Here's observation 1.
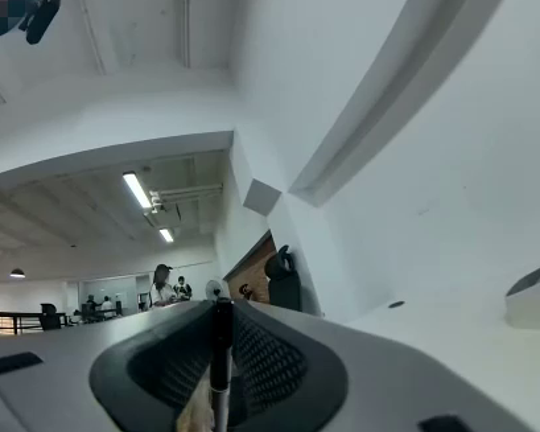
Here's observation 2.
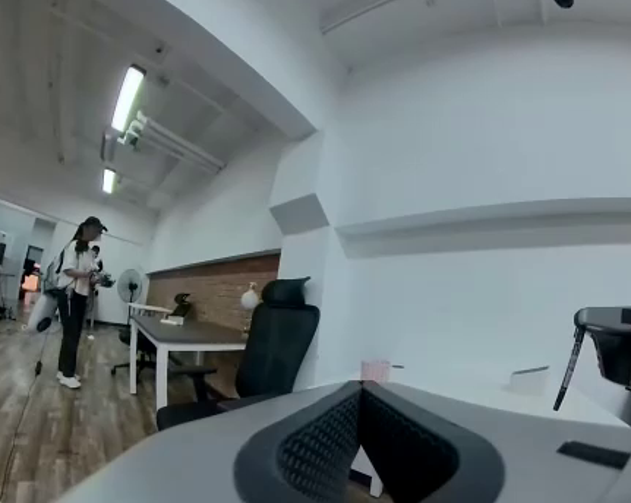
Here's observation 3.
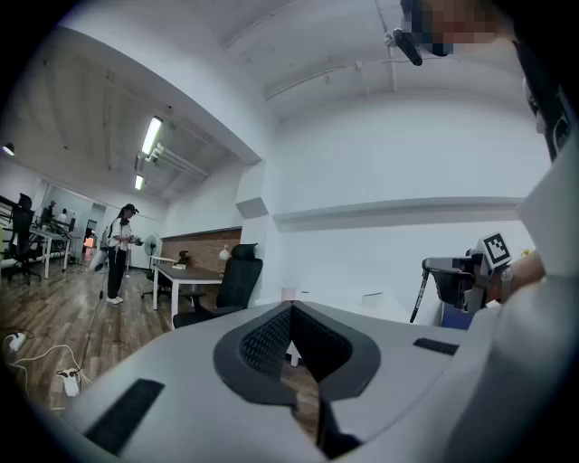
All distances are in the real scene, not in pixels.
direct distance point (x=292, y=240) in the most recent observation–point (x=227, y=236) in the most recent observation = 120.6cm
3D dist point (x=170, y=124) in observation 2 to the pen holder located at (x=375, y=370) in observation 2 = 390.1cm
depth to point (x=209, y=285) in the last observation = 202.8cm
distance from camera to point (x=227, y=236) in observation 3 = 206.4cm
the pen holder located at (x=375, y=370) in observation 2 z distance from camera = 54.6cm
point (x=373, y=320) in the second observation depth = 114.6cm
